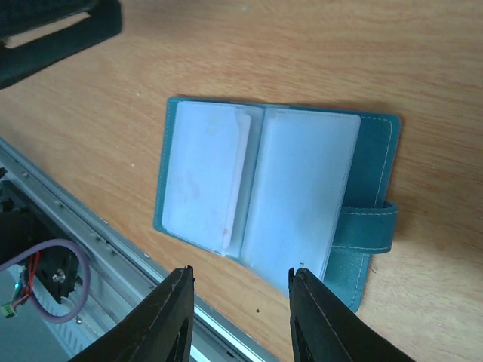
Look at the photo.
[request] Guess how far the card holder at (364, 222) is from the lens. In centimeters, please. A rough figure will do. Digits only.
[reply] 14
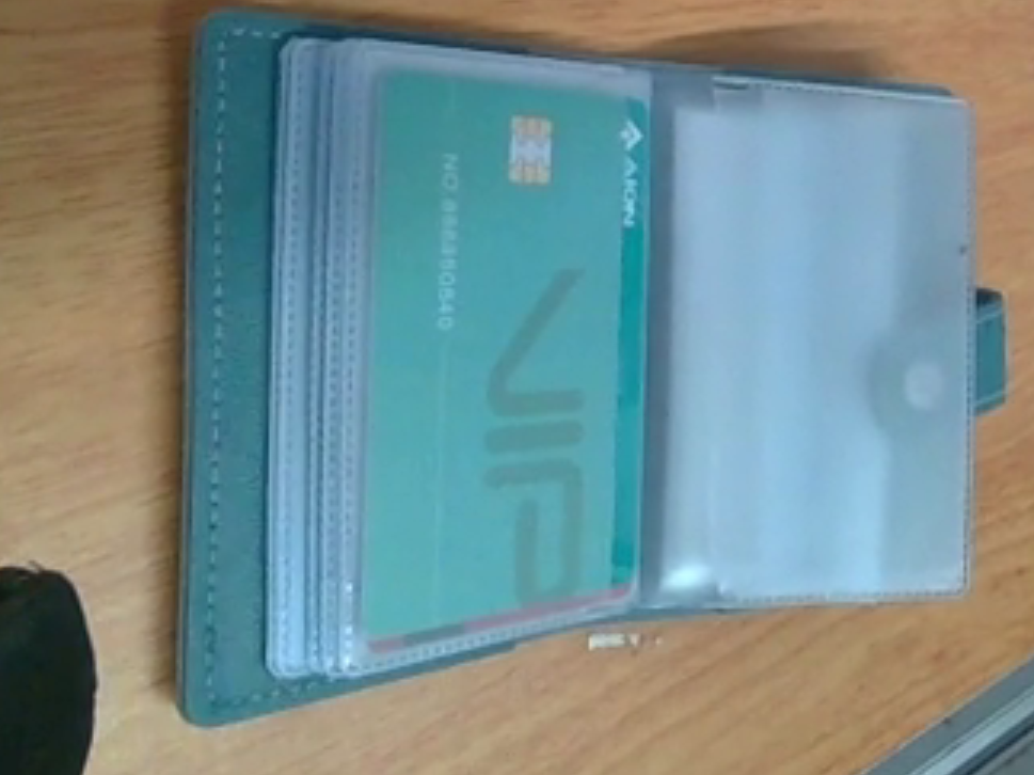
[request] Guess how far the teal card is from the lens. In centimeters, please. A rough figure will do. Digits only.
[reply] 20
